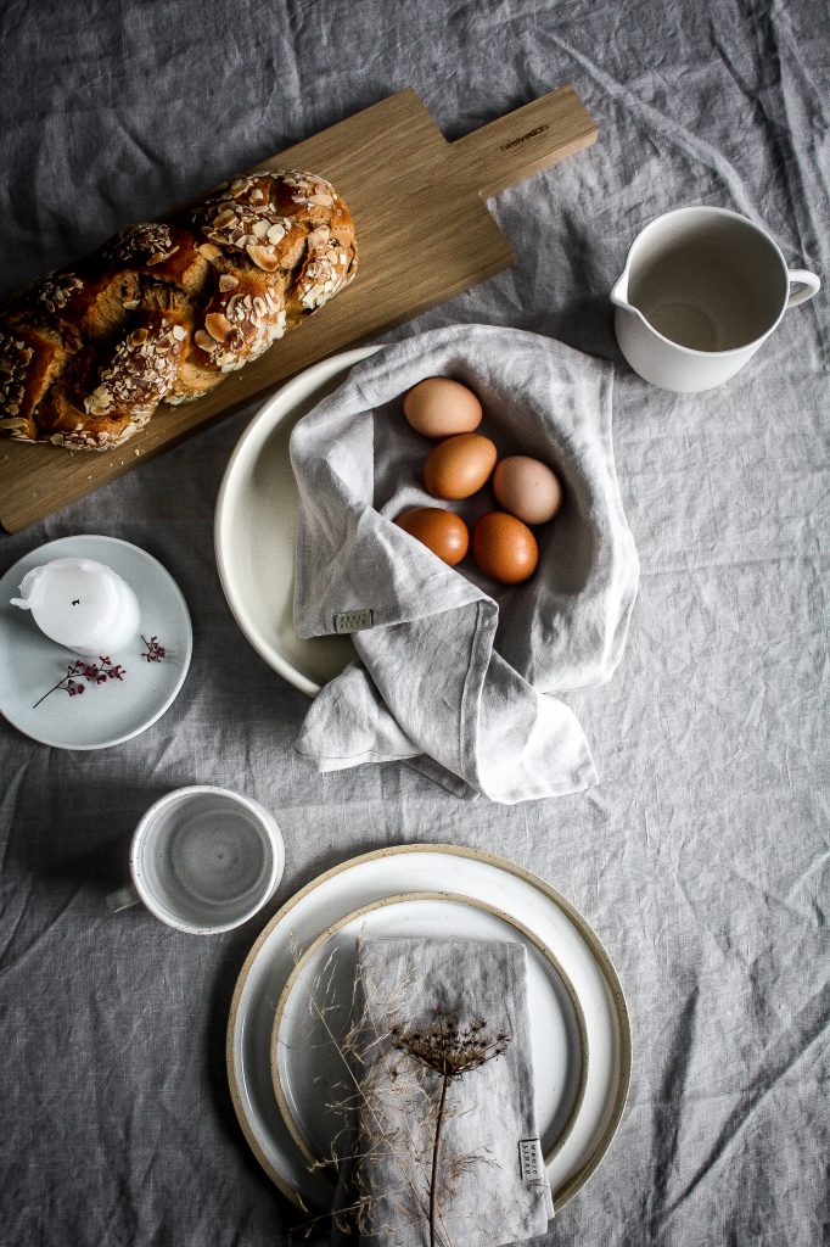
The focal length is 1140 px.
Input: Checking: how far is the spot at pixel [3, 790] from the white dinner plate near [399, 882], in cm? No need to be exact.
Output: 28
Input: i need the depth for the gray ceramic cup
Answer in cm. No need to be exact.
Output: 76
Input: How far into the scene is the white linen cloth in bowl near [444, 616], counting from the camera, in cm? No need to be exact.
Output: 72
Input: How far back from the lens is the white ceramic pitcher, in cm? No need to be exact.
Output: 80
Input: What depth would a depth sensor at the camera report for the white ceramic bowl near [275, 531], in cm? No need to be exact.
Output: 78
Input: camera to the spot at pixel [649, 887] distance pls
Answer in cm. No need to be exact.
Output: 78
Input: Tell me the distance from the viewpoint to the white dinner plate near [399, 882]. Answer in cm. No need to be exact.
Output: 76
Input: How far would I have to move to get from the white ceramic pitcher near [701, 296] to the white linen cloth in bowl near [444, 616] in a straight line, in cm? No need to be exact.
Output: 30
